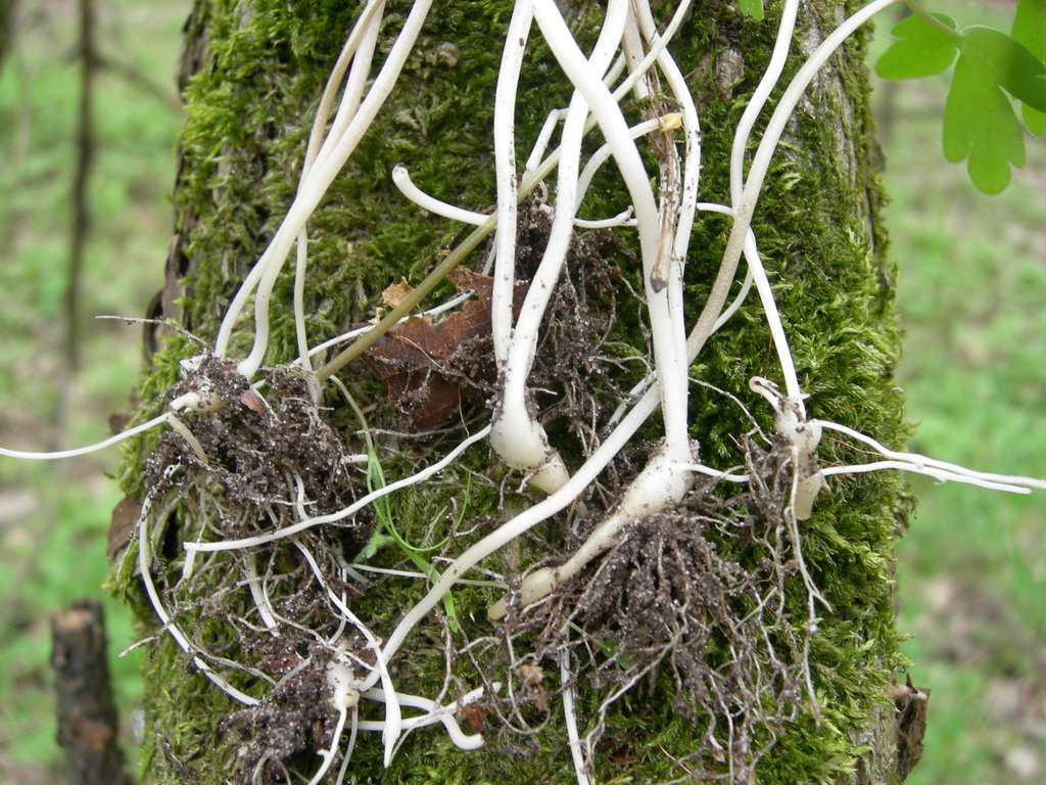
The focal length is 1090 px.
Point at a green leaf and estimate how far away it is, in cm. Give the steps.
Position in the image: (982, 129)
Edges: (961, 57), (999, 191)
Span in pixels = sqrt((999 - 961)^2 + (191 - 57)^2) = 139 px
Real span: about 2.2 cm
Distance = focal length * real span / span in pixels = 1090 * 2.2 / 139 = 17.3 cm
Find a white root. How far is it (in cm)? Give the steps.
Position in the image: (608, 533)
Edges: (490, 618), (687, 464)
Span in pixels = sqrt((687 - 490)^2 + (618 - 464)^2) = 250 px
Real span: about 3.7 cm
Distance = focal length * real span / span in pixels = 1090 * 3.7 / 250 = 16.1 cm
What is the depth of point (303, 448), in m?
0.167
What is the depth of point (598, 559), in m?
0.163
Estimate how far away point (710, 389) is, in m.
0.172
